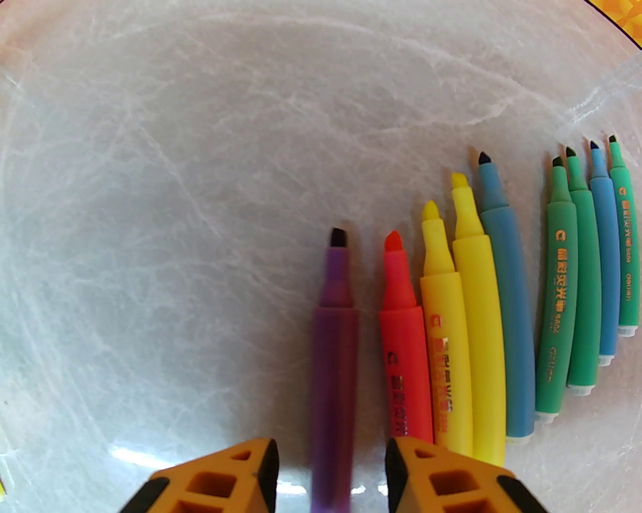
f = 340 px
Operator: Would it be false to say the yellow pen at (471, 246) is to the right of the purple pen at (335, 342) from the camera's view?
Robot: No.
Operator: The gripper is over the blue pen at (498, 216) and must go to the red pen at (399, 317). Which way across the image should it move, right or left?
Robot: Left.
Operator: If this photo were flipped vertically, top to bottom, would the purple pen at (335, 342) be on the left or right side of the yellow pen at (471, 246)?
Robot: Left.
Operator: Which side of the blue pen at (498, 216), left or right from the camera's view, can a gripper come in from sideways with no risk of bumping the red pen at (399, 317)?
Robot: Right.
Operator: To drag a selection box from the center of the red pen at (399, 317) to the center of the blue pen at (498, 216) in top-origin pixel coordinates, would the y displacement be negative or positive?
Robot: Negative.
